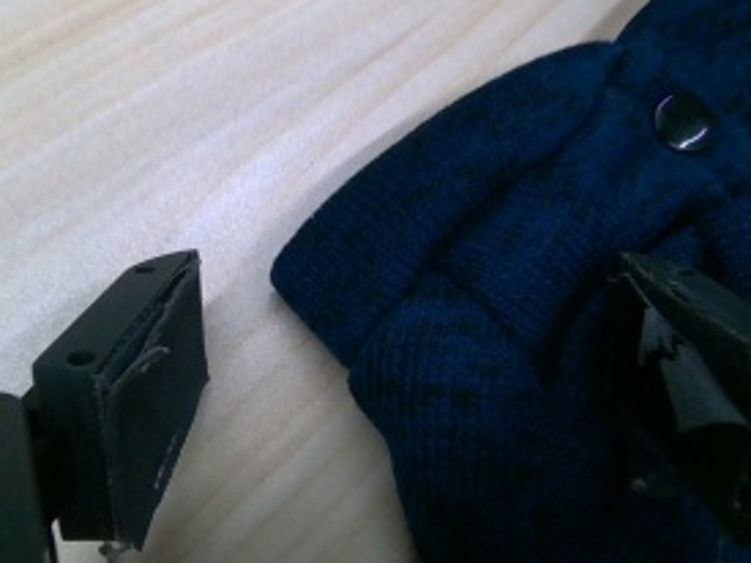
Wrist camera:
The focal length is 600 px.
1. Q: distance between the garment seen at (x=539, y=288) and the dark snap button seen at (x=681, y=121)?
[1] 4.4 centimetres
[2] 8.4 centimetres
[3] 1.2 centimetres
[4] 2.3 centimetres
[1] 4.4 centimetres
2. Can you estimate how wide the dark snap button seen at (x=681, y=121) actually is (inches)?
0.4 inches
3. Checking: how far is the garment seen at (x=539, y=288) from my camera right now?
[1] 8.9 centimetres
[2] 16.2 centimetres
[1] 8.9 centimetres
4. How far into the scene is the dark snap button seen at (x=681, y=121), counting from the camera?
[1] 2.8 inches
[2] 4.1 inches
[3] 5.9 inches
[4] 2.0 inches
[2] 4.1 inches
